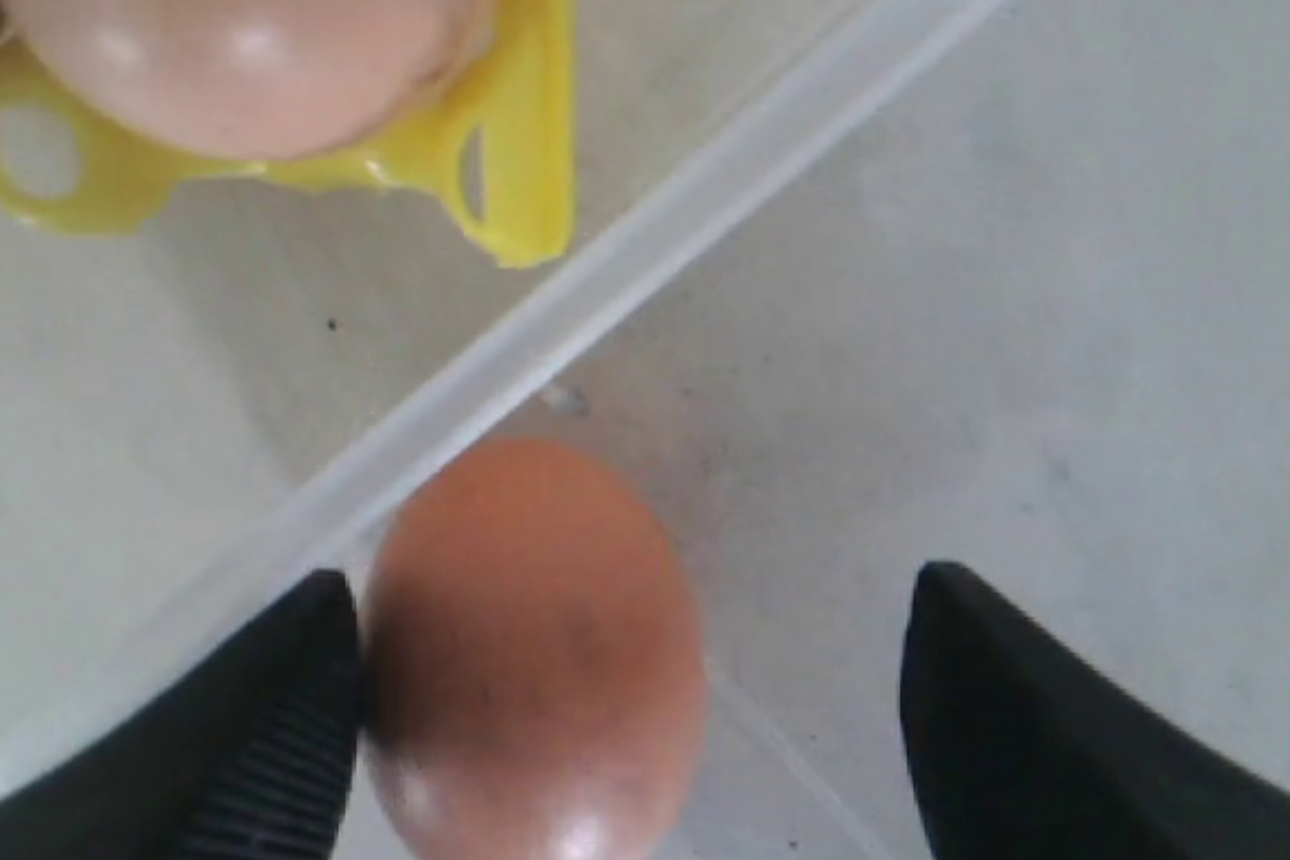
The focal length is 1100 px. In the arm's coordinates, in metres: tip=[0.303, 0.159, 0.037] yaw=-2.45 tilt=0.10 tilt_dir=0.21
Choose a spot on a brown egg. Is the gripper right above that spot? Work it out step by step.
Brown egg: at (248, 12)
Where the gripper would land: (634, 638)
Gap right in the image ≈ -0.028 m
Gap up in the image ≈ 0.065 m
Image right, in the arm's axes = (cos(yaw), sin(yaw)) = (cos(-2.45), sin(-2.45)) = (-0.770, -0.638)
Image up, in the arm's axes = (-sin(yaw), cos(yaw)) = (0.638, -0.770)
Move = gap right × image right + gap up × image up = -0.028 × (-0.770, -0.638) + 0.065 × (0.638, -0.770) = (0.063, -0.032) m
Goal = tip + move = (0.303, 0.159) + (0.063, -0.032) = (0.366, 0.127) m
Distance to move = √(0.063² + (-0.032)²) = 0.071 m
Lined up (within 0.02 m)? 0.071 ≥ 0.02, so no
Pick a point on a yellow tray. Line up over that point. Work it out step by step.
Yellow tray: at (511, 105)
Where the gripper would land: (634, 638)
Gap right in the image ≈ -0.013 m
Gap up in the image ≈ 0.056 m
Image right, in the arm's axes = (cos(yaw), sin(yaw)) = (cos(-2.45), sin(-2.45)) = (-0.770, -0.638)
Image up, in the arm's axes = (-sin(yaw), cos(yaw)) = (0.638, -0.770)
Move = gap right × image right + gap up × image up = -0.013 × (-0.770, -0.638) + 0.056 × (0.638, -0.770) = (0.046, -0.035) m
Goal = tip + move = (0.303, 0.159) + (0.046, -0.035) = (0.349, 0.124) m
Distance to move = √(0.046² + (-0.035)²) = 0.058 m
Lined up before the move (within 0.02 m)? 0.058 ≥ 0.02, so no
